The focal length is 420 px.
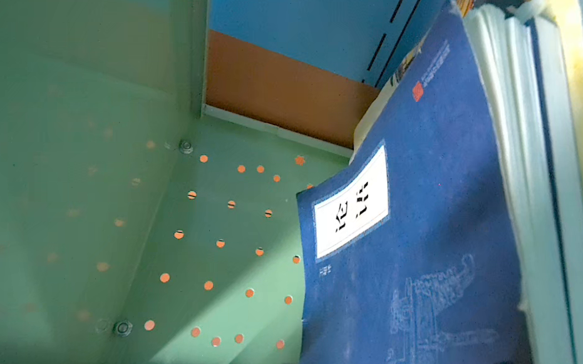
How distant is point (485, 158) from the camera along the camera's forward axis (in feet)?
0.396

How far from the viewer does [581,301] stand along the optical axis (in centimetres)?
9.1

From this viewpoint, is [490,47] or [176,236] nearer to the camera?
[490,47]

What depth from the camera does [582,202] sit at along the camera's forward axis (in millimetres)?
97

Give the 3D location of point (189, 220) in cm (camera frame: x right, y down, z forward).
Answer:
(-7.2, 2.6, 35.3)

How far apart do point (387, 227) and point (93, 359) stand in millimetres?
212

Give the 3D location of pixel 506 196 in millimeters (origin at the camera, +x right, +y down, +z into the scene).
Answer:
(60, 4, 108)

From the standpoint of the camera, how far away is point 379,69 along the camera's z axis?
12.84 inches

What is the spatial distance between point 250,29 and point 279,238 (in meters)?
0.156

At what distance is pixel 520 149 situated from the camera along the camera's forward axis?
10.6cm

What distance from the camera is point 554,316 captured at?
0.297 feet

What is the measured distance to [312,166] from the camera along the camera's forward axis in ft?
1.276

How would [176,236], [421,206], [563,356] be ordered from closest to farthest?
[563,356], [421,206], [176,236]

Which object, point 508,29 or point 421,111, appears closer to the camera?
point 508,29

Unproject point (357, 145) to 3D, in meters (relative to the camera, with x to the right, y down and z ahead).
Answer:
(0.057, -0.029, 0.348)

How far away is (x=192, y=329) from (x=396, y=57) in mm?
237

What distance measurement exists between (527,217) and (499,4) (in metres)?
0.089

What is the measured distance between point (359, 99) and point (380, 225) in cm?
18.7

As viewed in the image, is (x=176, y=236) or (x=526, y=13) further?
(x=176, y=236)

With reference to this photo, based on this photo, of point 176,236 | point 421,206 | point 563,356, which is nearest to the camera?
point 563,356

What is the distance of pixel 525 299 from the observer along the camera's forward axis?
97 mm

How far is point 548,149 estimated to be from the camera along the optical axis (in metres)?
0.104

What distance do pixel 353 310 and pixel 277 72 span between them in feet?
0.684
